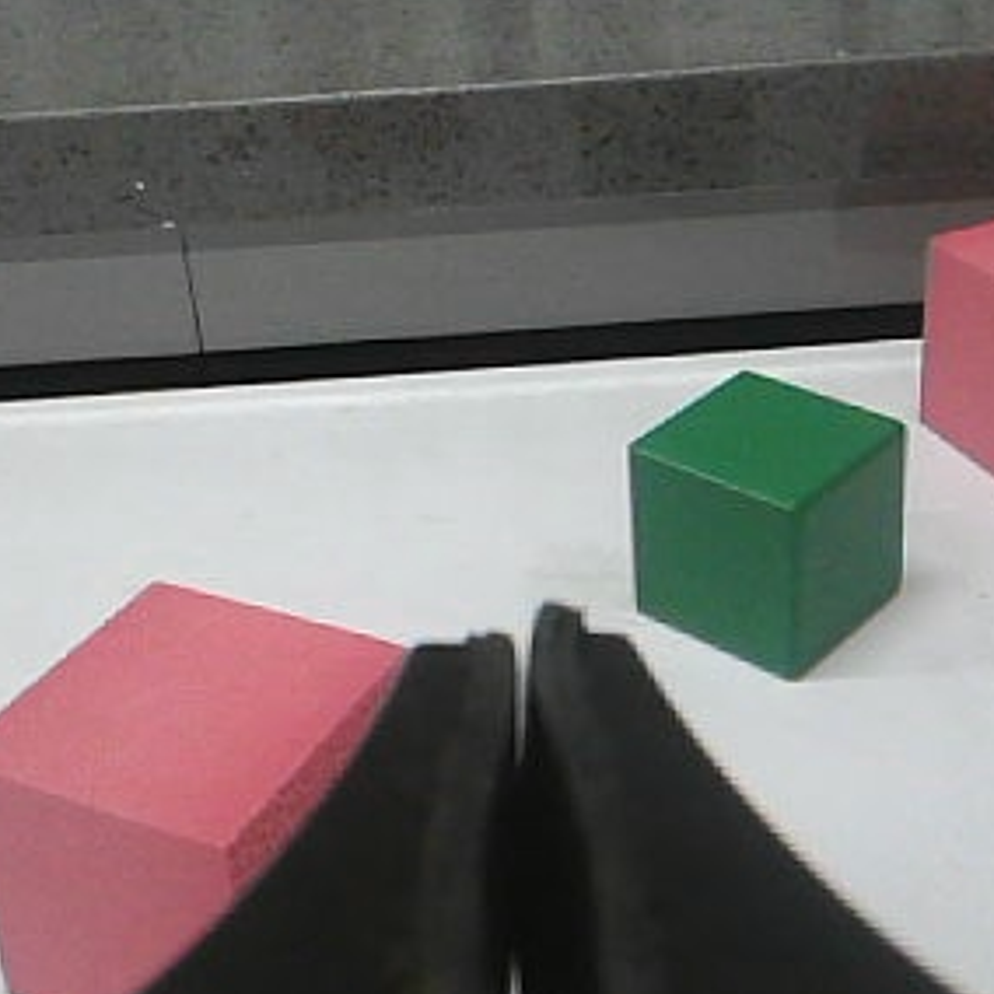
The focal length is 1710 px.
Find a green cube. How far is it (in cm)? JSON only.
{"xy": [768, 523], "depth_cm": 38.1}
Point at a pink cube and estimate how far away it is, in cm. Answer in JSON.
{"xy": [173, 782], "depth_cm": 29.4}
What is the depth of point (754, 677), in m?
0.40
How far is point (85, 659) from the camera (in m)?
0.33
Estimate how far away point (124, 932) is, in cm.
30.1
